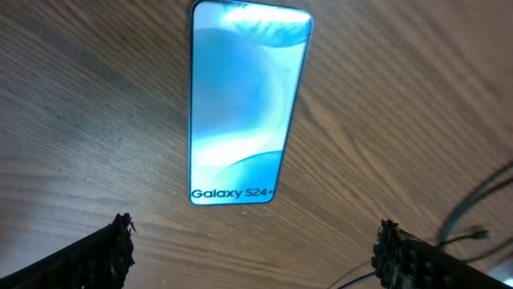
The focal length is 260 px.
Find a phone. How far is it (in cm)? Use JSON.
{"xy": [250, 36], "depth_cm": 16.1}
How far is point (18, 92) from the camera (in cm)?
15.8
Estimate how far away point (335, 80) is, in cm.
19.8
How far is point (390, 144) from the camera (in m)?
0.24
